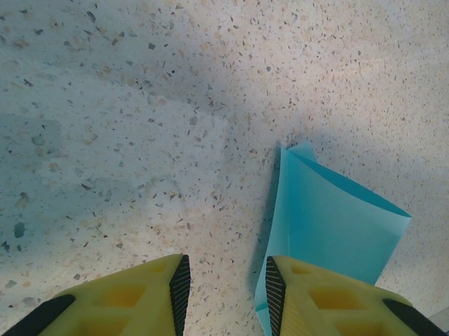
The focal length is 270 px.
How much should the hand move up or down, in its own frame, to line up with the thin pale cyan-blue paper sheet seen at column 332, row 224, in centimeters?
It's 3.3 centimetres down in the gripper's frame.
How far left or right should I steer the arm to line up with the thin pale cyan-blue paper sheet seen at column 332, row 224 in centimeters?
Something like 6.3 centimetres right.
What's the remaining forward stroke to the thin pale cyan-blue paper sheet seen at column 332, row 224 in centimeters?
I'd say 6.5 centimetres.
